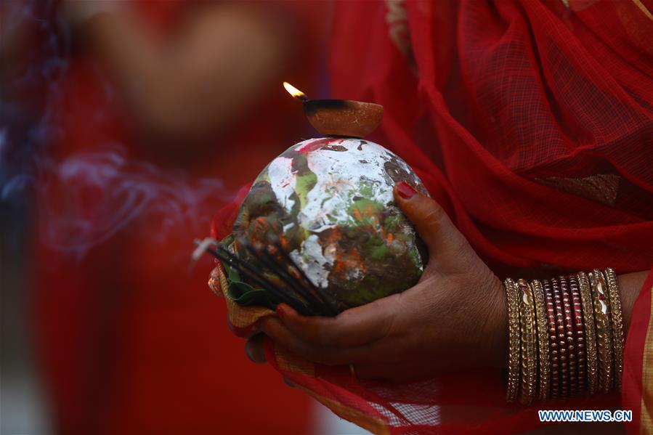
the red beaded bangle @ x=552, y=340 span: 6.2 centimeters
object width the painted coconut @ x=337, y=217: 9.8 centimeters
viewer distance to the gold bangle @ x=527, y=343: 47.7 centimeters
